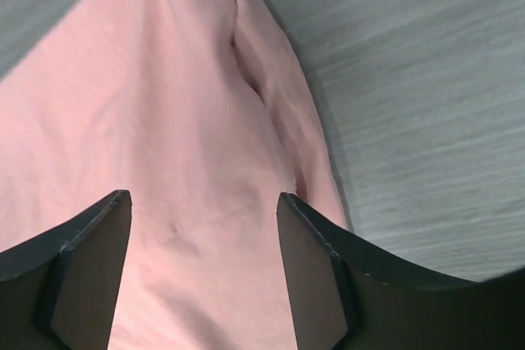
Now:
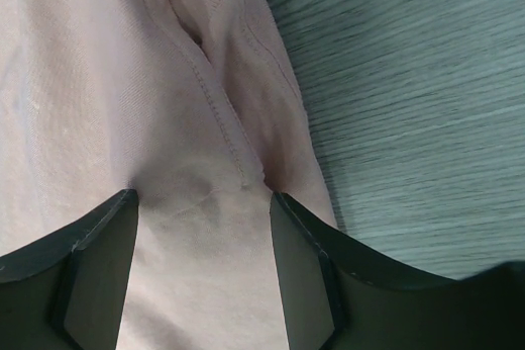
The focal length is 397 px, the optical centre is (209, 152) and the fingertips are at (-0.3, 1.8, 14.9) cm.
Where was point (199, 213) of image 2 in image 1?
[247, 213]
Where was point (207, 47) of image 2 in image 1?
[262, 94]
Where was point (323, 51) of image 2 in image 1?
[338, 101]
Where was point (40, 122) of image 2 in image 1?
[134, 144]
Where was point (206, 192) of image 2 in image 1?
[254, 197]
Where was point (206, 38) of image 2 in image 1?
[262, 89]
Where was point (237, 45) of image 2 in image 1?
[282, 94]
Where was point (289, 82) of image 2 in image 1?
[315, 123]
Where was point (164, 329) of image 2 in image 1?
[203, 324]
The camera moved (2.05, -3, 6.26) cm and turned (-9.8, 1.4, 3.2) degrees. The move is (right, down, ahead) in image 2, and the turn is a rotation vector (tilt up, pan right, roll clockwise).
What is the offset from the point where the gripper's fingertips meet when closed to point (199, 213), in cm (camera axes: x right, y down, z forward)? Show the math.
Match in image 1: (247, 213)
Lens distortion: small
With the camera's turn undone = (247, 213) rotated by (9.8, -1.4, -3.2) degrees = (238, 143)
Disparity in y = 143 - 213 = -70 px
Pixels from centre = 143 - 152 = -9 px
Depth = (focal length × move down - pixels from centre × move ahead) / disparity = (397 × (-3) - (-9) × 6.26) / (-70) = (-1191 - (-56.34)) / (-70) = -1134.66 / (-70) = 16.2 cm
Right of the camera = (x - centre x) × depth / focal length = (199 - 209) × 16.2 / 397 = -0.4 cm
Down from the camera = (y - centre y) × depth / focal length = (213 - 152) × 16.2 / 397 = 2.5 cm
From the fingertips = (right, down, depth) - fingertips = (-0.4, 2.5, 16.2) - (-0.3, 1.8, 14.9) = (-0.1, 0.7, 1.3) cm
Would the fingertips close on that exact spot? maybe
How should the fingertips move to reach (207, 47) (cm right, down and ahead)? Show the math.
Match in image 1: (262, 94)
Lens distortion: small
With the camera's turn undone = (262, 94) rotated by (9.8, -1.4, -3.2) degrees = (249, 20)
Disparity in x = 249 - 207 = 42 px
Pixels from centre = 249 - 209 = 40 px
Depth = (focal length × move right - pixels from centre × move ahead) / disparity = (397 × 2.05 - 40 × 6.26) / 42 = (813.85 - 250.4) / 42 = 563.45 / 42 = 13.4 cm
Right of the camera = (x - centre x) × depth / focal length = (207 - 209) × 13.4 / 397 = -0.1 cm
Down from the camera = (y - centre y) × depth / focal length = (47 - 152) × 13.4 / 397 = -3.5 cm
From the fingertips = (right, down, depth) - fingertips = (-0.1, -3.5, 13.4) - (-0.3, 1.8, 14.9) = (0.2, -5.3, -1.5) cm
Would the fingertips close on that exact spot? no
